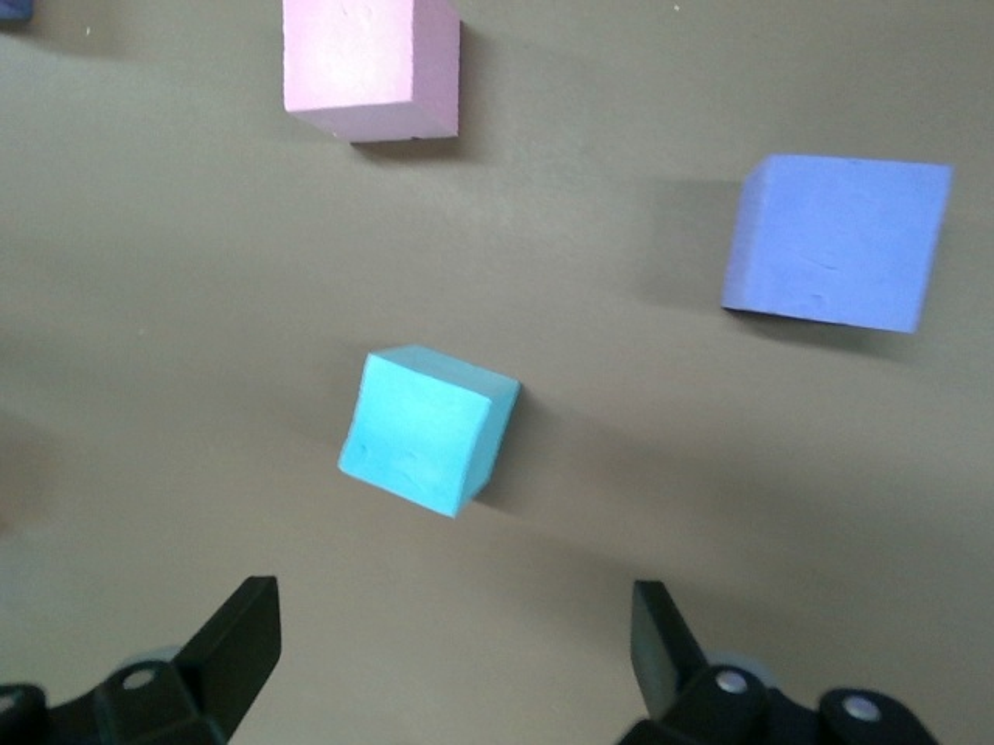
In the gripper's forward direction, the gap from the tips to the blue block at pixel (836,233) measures 7.2 centimetres.
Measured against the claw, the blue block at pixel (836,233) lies right.
